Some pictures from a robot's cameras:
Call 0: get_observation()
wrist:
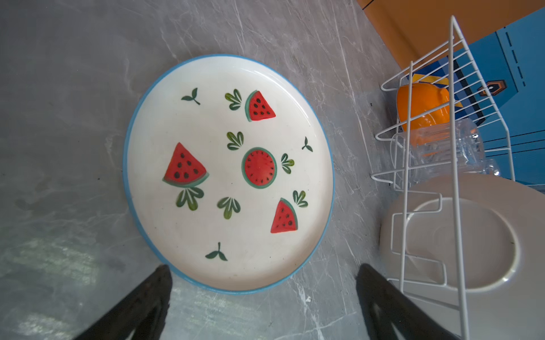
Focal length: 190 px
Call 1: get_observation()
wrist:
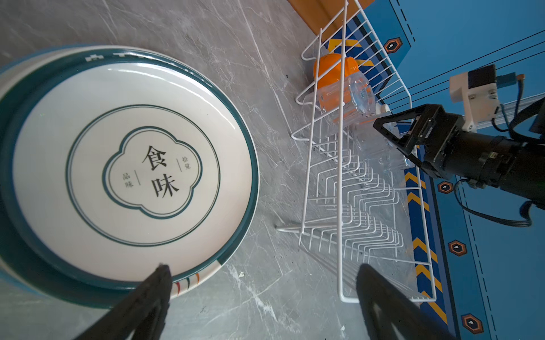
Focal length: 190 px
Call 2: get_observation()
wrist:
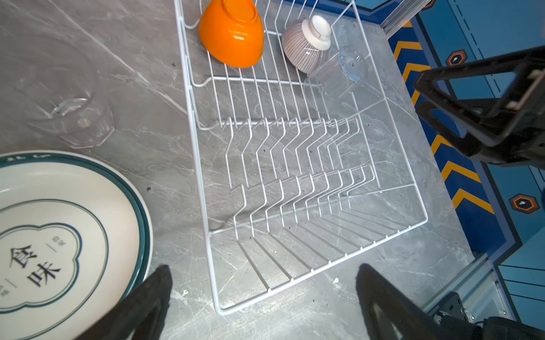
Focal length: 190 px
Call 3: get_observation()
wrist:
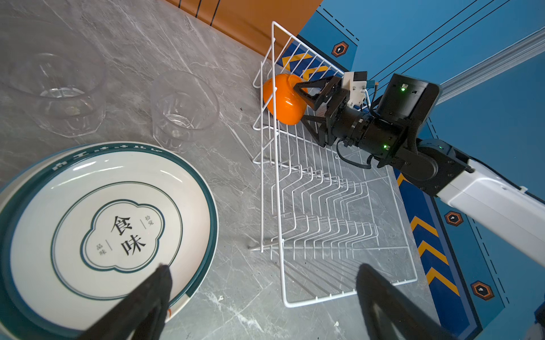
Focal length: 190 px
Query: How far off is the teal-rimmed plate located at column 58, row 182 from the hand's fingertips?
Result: 23.5 centimeters
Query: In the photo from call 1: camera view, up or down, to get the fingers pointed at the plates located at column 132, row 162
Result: Up
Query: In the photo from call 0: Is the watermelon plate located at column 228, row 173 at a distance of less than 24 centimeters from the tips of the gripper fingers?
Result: Yes
